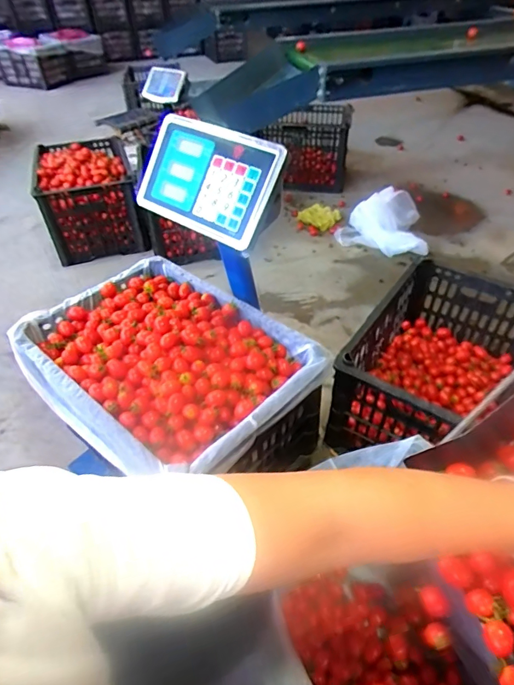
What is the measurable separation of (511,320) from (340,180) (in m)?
1.350

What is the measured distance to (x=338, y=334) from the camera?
1292 mm

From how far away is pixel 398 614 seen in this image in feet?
2.240

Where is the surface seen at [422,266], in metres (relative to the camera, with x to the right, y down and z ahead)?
(0.405, -0.186, 1.024)

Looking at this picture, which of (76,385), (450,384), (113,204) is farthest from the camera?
(113,204)

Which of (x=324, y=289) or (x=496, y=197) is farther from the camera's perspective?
(x=496, y=197)

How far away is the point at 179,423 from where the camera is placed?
610 millimetres

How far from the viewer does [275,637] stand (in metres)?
0.491

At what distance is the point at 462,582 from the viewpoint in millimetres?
421

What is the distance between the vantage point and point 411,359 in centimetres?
104.7

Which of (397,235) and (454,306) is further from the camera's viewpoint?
(397,235)

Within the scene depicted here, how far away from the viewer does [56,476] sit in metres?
0.248

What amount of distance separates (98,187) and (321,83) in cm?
80.9

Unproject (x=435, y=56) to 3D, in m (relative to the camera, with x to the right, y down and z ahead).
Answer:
(0.575, -0.919, 1.366)

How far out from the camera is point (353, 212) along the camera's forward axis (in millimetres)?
1773

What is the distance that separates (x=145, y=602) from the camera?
0.790 feet

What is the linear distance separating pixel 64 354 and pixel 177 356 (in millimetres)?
211

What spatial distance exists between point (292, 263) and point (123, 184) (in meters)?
0.654

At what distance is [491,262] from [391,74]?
0.742 meters

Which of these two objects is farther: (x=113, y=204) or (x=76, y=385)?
(x=113, y=204)

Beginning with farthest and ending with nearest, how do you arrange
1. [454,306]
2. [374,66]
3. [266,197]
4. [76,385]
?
1. [374,66]
2. [454,306]
3. [76,385]
4. [266,197]

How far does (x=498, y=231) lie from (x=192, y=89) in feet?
5.944

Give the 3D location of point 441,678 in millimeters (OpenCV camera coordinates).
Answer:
(288, 525, 633)
